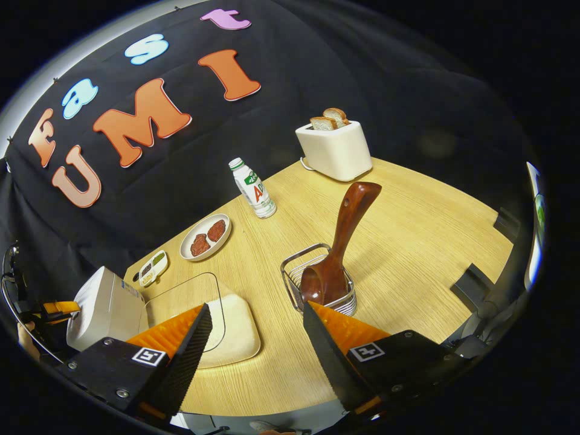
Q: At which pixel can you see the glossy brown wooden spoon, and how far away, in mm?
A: (339, 248), 199 mm
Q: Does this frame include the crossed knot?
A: No.
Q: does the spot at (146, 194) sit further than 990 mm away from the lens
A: No.
